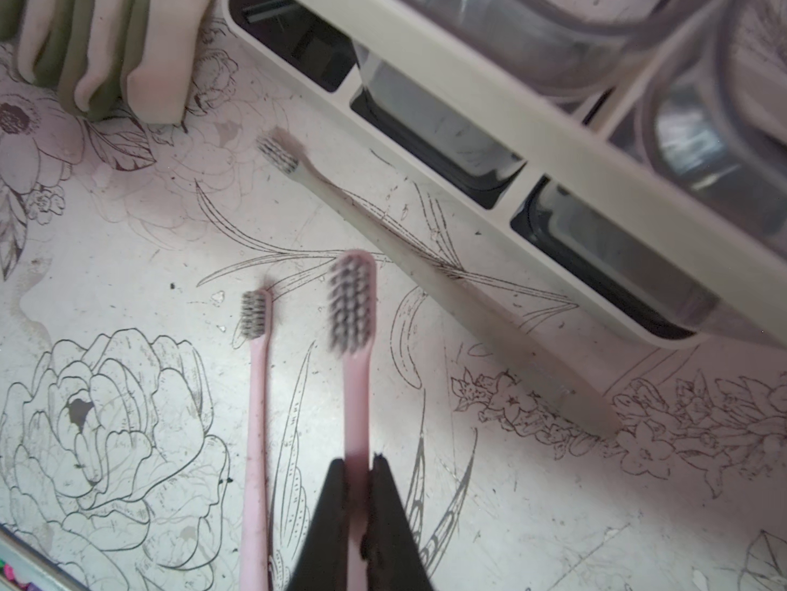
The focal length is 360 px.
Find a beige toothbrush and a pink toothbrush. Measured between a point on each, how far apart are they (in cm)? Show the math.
Beige toothbrush: at (540, 370), depth ≈ 14.2 cm
Pink toothbrush: at (256, 307), depth ≈ 15.9 cm
Gap in the image plane ≈ 11.7 cm
Depth gap = 15.9 − 14.2 = 1.7 cm
Straight-line distance = √(gap in the image plane² + depth gap²) = √(11.7² + 1.7²) = 11.8 cm
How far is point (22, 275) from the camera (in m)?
0.195
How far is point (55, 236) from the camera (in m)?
0.192
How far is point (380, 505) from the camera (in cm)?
7.6
